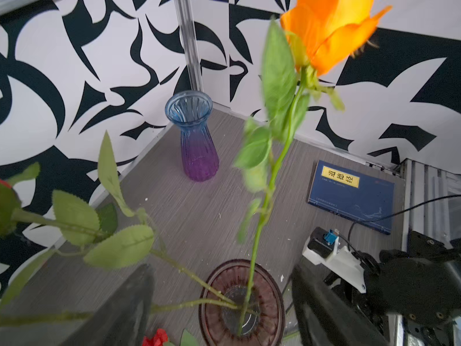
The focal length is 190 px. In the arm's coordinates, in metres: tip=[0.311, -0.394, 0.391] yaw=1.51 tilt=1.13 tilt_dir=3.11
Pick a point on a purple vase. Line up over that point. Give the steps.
Purple vase: pixel (189, 106)
Spot straight below the gripper: (233, 315)
Offset right in the image ≈ -0.074 m
Offset up in the image ≈ 0.340 m
Image right, in the arm's axes = (cos(yaw), sin(yaw)) = (cos(1.51), sin(1.51)) = (0.061, 0.998)
Image up, in the arm's axes = (-sin(yaw), cos(yaw)) = (-0.998, 0.061)
Move = offset right · image right + offset up · image up = -0.074 · (0.061, 0.998) + 0.340 · (-0.998, 0.061) = (-0.344, -0.053) m
New position = tip + move = (0.311, -0.394) + (-0.344, -0.053) = (-0.033, -0.447) m
Distance to move = √((-0.344)² + (-0.053)²) = 0.348 m
Lined up before moving (within 0.02 m)? 0.348 ≥ 0.02, so no
